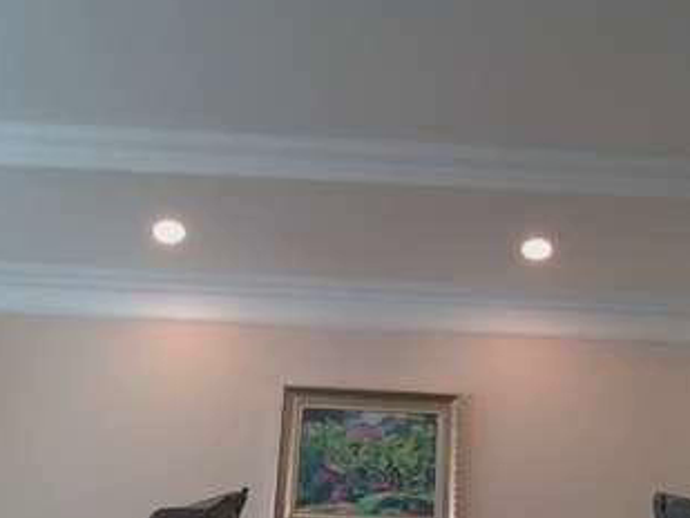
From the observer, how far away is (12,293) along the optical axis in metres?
3.887

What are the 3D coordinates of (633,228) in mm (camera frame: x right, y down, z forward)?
(1093, -114, 3245)

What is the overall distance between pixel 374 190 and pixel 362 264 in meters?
0.635

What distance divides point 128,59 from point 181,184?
21.84 inches

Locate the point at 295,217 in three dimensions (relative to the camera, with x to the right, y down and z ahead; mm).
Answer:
(-178, -153, 3346)

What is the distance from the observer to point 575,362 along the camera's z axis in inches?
146.98

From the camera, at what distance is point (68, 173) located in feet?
10.311

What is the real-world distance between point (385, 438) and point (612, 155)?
1467 mm

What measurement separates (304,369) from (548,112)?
1.567m

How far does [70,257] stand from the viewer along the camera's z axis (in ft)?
12.497

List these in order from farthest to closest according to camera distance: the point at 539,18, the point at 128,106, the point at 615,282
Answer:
the point at 615,282 > the point at 128,106 > the point at 539,18

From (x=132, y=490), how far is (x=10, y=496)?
487 millimetres

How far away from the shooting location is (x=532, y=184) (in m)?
3.012

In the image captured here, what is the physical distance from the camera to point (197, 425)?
11.980 ft

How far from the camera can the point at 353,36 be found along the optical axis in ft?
8.361

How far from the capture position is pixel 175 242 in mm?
3597

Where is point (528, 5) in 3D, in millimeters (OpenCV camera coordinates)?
(497, -682, 2363)

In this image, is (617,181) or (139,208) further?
(139,208)

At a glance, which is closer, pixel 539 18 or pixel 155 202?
pixel 539 18

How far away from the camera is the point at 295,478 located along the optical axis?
11.610 feet

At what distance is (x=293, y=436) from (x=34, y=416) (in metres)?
1.079

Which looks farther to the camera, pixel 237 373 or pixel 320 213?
pixel 237 373

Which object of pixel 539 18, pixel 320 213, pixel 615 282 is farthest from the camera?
pixel 615 282
